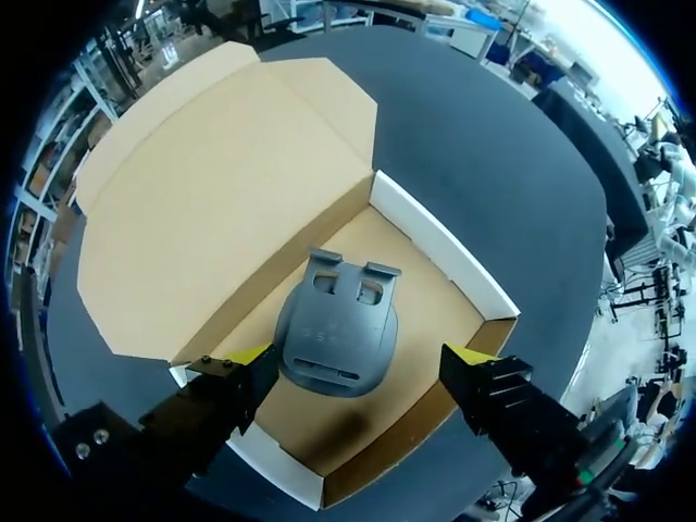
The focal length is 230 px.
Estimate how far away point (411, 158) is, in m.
0.203
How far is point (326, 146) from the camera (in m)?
0.135
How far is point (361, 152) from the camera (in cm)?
14.2
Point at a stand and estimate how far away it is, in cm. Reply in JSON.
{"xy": [335, 333], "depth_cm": 14.6}
